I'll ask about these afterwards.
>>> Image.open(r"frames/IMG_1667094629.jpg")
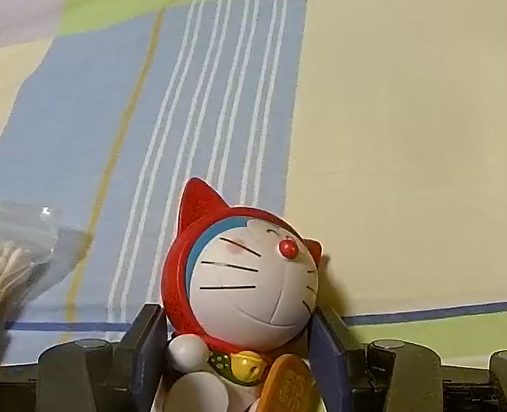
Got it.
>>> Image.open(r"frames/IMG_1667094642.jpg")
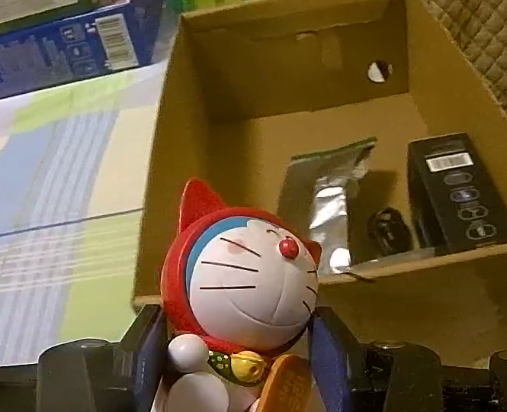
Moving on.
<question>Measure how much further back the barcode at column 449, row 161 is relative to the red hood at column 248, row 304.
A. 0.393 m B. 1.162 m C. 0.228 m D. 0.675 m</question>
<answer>C</answer>
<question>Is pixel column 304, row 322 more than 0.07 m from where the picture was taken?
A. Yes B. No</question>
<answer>A</answer>
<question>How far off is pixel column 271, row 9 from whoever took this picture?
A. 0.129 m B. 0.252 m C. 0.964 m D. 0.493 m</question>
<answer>D</answer>
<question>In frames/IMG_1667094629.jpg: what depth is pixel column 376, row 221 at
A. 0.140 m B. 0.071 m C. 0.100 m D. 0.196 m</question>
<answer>D</answer>
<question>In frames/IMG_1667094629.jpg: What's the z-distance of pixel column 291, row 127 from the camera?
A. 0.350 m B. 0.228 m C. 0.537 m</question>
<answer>B</answer>
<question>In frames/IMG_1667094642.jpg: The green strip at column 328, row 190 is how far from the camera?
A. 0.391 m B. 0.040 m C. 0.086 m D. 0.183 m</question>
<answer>A</answer>
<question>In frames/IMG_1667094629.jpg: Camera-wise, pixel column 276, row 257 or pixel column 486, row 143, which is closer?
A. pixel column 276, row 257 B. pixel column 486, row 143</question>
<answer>A</answer>
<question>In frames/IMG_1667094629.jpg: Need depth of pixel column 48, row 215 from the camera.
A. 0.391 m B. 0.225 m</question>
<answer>B</answer>
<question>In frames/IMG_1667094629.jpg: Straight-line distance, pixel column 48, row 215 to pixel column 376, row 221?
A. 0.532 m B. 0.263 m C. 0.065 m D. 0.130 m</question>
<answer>D</answer>
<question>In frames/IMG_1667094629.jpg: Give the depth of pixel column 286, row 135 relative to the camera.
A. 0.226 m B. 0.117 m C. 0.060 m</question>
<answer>A</answer>
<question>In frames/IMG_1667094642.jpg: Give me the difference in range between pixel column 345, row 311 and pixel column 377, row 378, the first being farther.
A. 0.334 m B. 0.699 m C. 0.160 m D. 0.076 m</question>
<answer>C</answer>
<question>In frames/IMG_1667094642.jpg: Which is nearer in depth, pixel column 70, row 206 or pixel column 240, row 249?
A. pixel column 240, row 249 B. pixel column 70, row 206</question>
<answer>A</answer>
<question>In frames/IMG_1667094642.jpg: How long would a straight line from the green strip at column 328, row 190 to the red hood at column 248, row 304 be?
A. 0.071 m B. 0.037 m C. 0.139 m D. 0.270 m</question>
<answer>D</answer>
